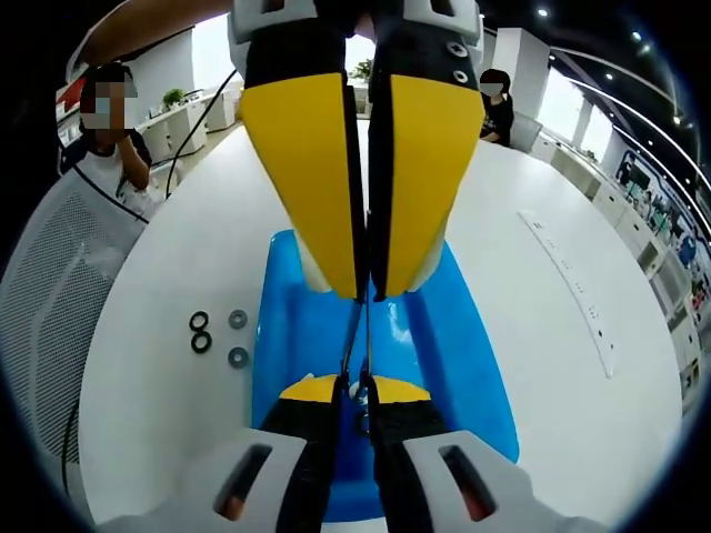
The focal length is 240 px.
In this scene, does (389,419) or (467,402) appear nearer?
(389,419)

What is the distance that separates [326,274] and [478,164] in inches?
20.69

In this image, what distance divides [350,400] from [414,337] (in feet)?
0.216

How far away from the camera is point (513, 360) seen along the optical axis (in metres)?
0.155

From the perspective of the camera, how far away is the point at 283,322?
15.0 centimetres

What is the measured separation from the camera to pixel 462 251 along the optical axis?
0.235m

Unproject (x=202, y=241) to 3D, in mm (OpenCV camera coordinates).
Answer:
(-170, -32, 215)

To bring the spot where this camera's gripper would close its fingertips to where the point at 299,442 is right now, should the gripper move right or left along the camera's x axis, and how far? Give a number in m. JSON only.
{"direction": "left", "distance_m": 0.021}

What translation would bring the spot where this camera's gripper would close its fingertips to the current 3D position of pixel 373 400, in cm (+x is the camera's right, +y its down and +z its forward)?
(0.2, -1.2, -4.5)

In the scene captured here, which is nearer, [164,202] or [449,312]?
[449,312]

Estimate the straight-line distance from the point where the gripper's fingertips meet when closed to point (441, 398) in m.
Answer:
0.057

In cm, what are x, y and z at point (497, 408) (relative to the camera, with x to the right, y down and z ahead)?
(7.0, 7.0, 8.9)

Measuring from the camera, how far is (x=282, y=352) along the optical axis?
0.138 m

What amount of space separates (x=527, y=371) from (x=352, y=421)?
14.8 cm

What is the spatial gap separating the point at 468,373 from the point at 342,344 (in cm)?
8.5

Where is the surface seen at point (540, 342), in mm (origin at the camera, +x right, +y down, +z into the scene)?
(172, 68, 165)

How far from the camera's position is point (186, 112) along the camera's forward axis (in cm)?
183.9

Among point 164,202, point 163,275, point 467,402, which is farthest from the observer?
point 164,202

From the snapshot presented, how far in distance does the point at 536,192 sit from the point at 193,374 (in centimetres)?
63.4

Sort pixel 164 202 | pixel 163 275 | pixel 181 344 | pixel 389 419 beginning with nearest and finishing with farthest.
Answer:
pixel 389 419 → pixel 181 344 → pixel 163 275 → pixel 164 202

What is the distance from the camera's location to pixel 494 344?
0.541ft

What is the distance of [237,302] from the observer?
0.567ft

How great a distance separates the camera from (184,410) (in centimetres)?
10.8

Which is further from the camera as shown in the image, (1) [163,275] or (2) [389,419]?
(1) [163,275]

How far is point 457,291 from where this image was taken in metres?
0.139

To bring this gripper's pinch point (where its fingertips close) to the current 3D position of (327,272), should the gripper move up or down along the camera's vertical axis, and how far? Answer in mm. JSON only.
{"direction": "up", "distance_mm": 61}

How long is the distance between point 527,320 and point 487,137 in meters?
2.064
